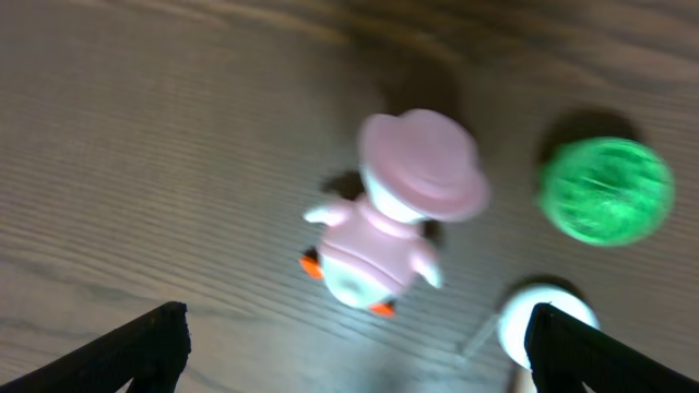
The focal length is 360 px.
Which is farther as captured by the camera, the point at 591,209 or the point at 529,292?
the point at 529,292

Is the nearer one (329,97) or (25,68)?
(329,97)

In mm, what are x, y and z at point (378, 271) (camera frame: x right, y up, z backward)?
(12, -35, -170)

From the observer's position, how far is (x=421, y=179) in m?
0.15

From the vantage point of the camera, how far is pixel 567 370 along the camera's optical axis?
7.5cm

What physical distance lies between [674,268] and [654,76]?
103 mm

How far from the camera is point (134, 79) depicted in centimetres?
22.2

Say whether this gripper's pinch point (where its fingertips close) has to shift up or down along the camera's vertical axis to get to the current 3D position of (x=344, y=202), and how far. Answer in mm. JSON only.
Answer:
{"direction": "up", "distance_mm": 31}

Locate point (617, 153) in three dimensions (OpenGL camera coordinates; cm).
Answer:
(12.3, 2.0, -16.3)

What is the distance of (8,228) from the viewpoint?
260 millimetres

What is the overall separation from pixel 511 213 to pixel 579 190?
4.1cm

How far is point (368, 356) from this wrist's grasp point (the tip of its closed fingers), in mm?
154

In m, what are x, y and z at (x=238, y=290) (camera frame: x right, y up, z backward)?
(-0.077, -0.063, -0.238)

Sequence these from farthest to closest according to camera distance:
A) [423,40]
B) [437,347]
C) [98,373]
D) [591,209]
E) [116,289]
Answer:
[116,289], [437,347], [423,40], [591,209], [98,373]

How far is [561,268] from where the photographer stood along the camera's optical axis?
0.662ft

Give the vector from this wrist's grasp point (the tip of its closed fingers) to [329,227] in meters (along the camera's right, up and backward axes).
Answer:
(-0.011, 0.018, -0.093)

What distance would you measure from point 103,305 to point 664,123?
0.37m

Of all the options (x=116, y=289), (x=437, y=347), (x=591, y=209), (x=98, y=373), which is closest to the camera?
(x=98, y=373)

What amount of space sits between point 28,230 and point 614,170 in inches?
14.68

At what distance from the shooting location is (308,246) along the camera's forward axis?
0.22 m

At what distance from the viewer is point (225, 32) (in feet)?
0.68

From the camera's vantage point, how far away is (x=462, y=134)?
0.16 m

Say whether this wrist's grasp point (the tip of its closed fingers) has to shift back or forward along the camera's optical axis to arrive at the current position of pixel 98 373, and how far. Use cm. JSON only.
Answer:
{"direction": "back", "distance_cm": 2.9}

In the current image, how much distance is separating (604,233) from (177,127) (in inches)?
9.70

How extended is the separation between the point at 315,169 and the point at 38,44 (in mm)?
200

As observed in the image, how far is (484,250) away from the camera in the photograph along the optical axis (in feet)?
0.68

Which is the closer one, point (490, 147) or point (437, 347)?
point (490, 147)
